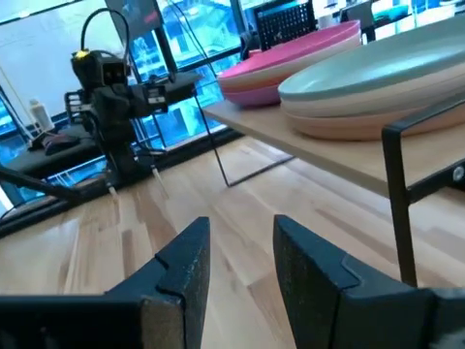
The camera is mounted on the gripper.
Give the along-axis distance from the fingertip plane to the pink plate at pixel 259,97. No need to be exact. 295mm.
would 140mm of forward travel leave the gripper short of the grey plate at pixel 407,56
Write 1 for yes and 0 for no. 1
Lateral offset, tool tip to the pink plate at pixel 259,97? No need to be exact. Right 45mm.
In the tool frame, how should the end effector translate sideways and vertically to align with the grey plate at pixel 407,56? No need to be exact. Right 184mm / up 57mm.
